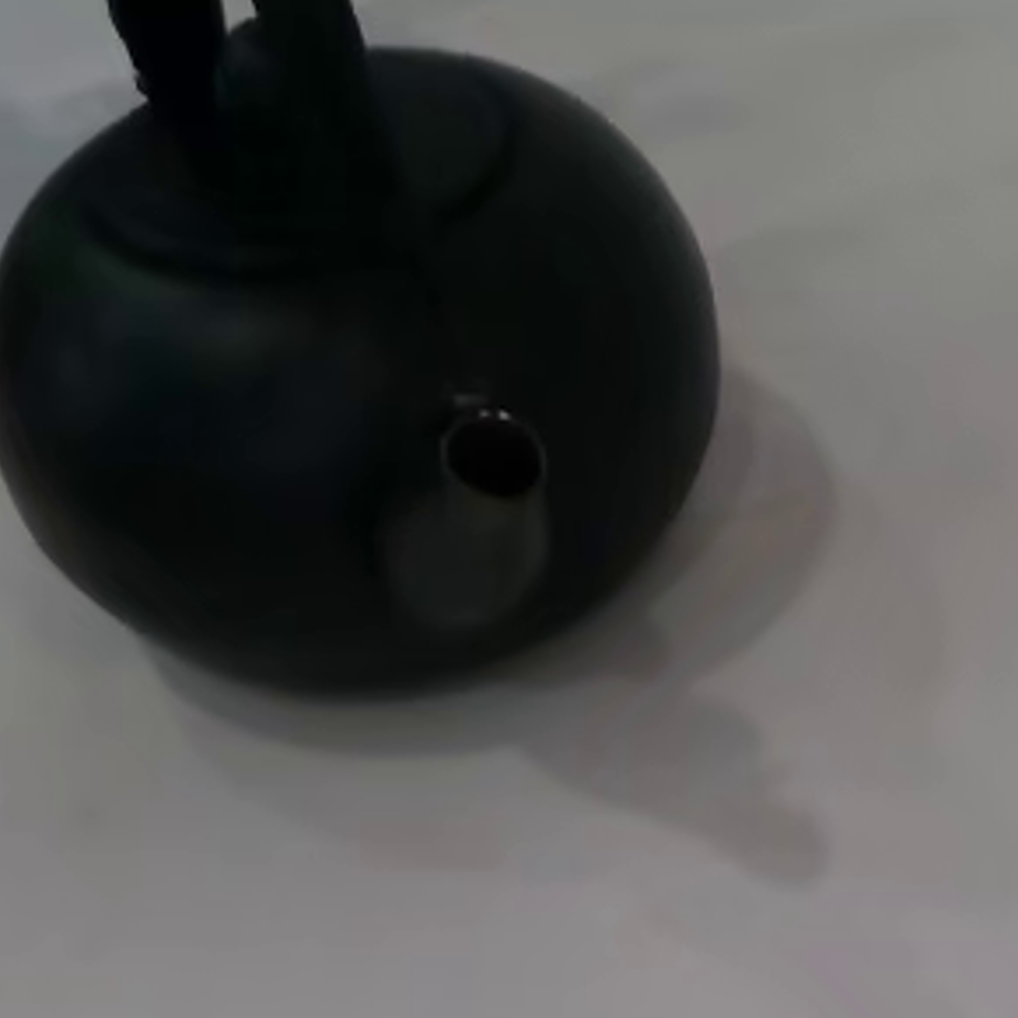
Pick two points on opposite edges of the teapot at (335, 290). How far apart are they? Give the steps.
Actual size ≈ 12.6 cm
Endpoints: (17, 222), (718, 373)
Apparent size = sqrt((718 - 17)^2 + (373 - 222)^2) = 717 px
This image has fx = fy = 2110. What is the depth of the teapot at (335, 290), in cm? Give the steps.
Distance from the camera = focal length * actual size / apparent size = 2110 * 12.6 / 717 = 37.1 cm
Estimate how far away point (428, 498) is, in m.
0.320
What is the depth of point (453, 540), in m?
0.322
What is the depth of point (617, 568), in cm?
38.6
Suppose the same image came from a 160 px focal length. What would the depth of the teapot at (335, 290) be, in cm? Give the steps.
Distance from the camera = focal length * actual size / apparent size = 160 * 12.6 / 717 = 2.8 cm
